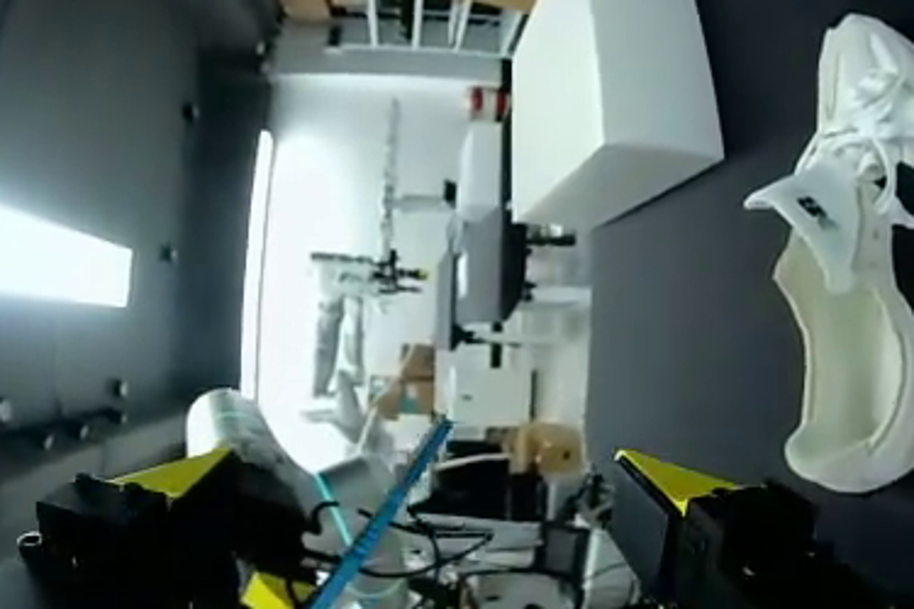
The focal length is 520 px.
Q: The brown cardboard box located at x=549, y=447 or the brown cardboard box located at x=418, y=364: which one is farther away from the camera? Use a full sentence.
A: In terms of distance to the camera, between the brown cardboard box located at x=549, y=447 and the brown cardboard box located at x=418, y=364 the larger belongs to the brown cardboard box located at x=418, y=364.
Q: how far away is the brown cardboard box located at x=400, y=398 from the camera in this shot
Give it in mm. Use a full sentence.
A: The picture puts the brown cardboard box located at x=400, y=398 at a depth of 4275 mm.
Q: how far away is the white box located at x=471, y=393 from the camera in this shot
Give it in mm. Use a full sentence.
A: In camera coordinates, the white box located at x=471, y=393 has a depth of 3739 mm.
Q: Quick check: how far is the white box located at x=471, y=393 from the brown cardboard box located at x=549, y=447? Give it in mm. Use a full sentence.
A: Between the white box located at x=471, y=393 and the brown cardboard box located at x=549, y=447, the distance is 1037 mm.
